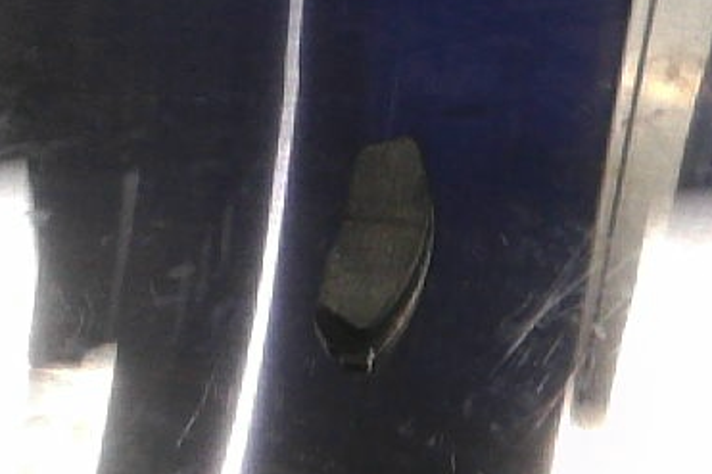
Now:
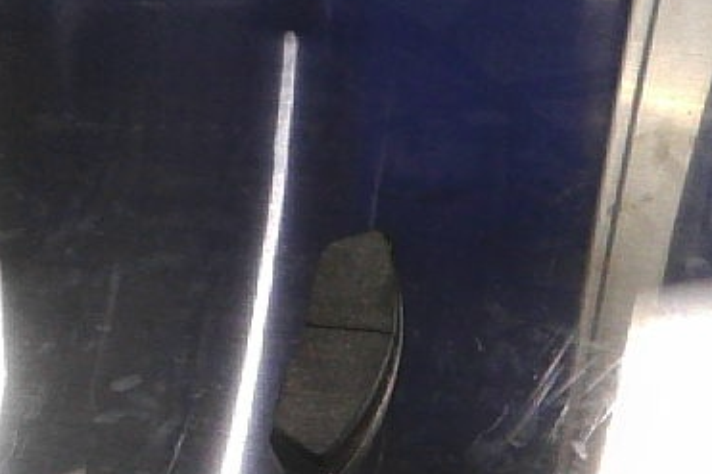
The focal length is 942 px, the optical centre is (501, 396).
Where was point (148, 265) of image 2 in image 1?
[197, 167]
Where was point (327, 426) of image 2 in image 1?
[368, 305]
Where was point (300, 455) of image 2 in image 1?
[344, 331]
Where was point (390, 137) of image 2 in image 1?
[416, 58]
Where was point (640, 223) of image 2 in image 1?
[653, 135]
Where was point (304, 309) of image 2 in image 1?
[341, 207]
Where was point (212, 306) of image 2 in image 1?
[257, 203]
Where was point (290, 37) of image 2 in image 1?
out of view
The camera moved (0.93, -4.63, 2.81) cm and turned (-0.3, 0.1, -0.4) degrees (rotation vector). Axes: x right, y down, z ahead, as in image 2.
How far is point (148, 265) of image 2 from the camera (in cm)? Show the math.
In image 1: (197, 167)
Lens distortion: small
Corrected for the turn = (197, 167) rotated by (0.3, -0.1, 0.4) degrees = (196, 160)
Disparity in y = 160 - 265 = -105 px
Pixels from centre = 160 - 396 = -236 px
Depth = (focal length × move down - pixels from centre × move ahead) / disparity = (942 × (-4.63) - (-236) × 2.81) / (-105) = (-4361.46 - (-663.16)) / (-105) = -3698.3 / (-105) = 35.2 cm
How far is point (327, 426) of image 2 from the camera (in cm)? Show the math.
In image 1: (368, 305)
Lens distortion: small
Corrected for the turn = (368, 305) rotated by (0.3, -0.1, 0.4) degrees = (367, 299)
Disparity in y = 299 - 426 = -127 px
Pixels from centre = 299 - 396 = -97 px
Depth = (focal length × move down - pixels from centre × move ahead) / disparity = (942 × (-4.63) - (-97) × 2.81) / (-127) = (-4361.46 - (-272.57)) / (-127) = -4088.89 / (-127) = 32.2 cm
